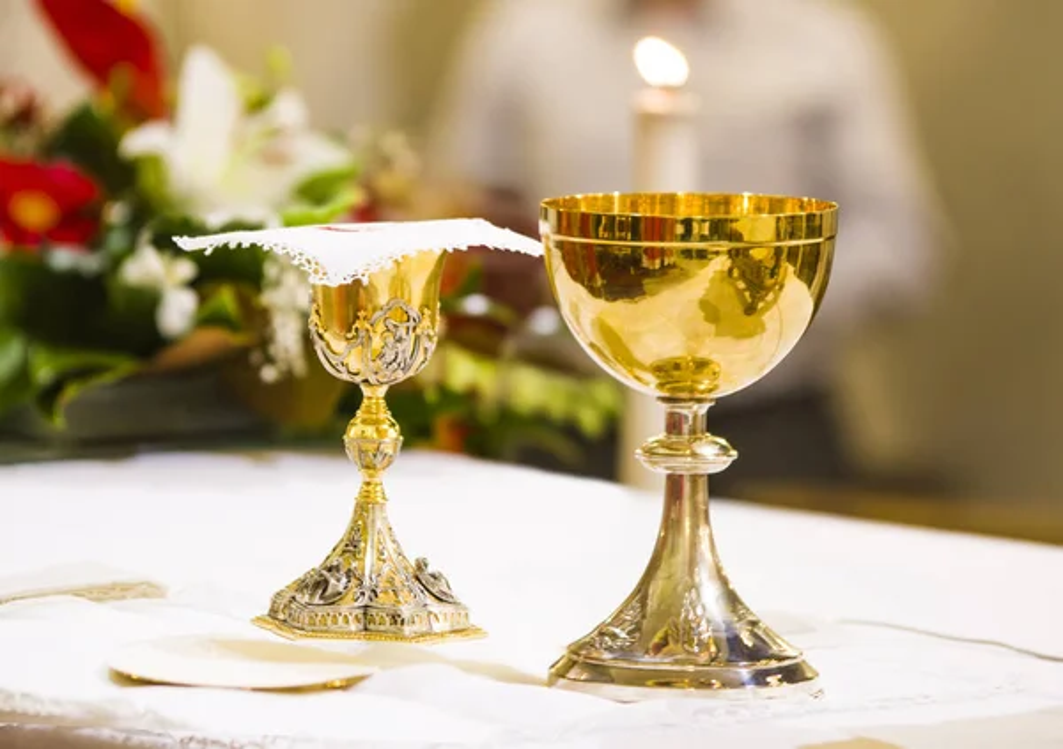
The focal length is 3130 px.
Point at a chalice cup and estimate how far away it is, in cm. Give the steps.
Position in the image: (686, 353)
Opposite edges: (682, 693), (690, 193)
Apparent span = √((690 − 682)² + (693 − 193)²) = 500 px
Real span ≈ 21.9 cm
Depth = focal length × real span / apparent span = 3130 × 21.9 / 500 = 137.1 cm
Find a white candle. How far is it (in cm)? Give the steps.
Position in the image: (658, 176)
Opposite edges: (636, 484), (668, 45)
Apparent span = √((668 − 636)² + (484 − 45)²) = 440 px
Real span ≈ 27.2 cm
Depth = focal length × real span / apparent span = 3130 × 27.2 / 440 = 193.5 cm
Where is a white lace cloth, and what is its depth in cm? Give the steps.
Position in the image: (365, 243)
Opposite edges: (181, 247), (532, 239)
Apparent span = √((532 − 181)² + (247 − 239)²) = 351 px
Real span ≈ 16.2 cm
Depth = focal length × real span / apparent span = 3130 × 16.2 / 351 = 144.5 cm
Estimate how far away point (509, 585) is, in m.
1.620
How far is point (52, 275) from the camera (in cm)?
208.6
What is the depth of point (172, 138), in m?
2.115
